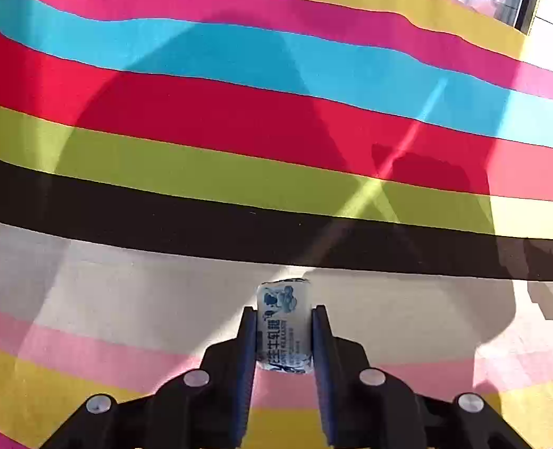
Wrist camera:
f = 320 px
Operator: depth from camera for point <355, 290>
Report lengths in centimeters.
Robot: 17.1 centimeters
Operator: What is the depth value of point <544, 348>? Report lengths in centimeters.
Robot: 14.4 centimeters
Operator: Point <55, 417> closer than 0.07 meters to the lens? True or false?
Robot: False
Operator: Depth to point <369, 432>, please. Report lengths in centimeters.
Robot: 6.3 centimeters
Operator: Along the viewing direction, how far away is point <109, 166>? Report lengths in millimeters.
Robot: 199 millimeters
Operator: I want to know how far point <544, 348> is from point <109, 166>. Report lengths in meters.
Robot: 0.317 meters
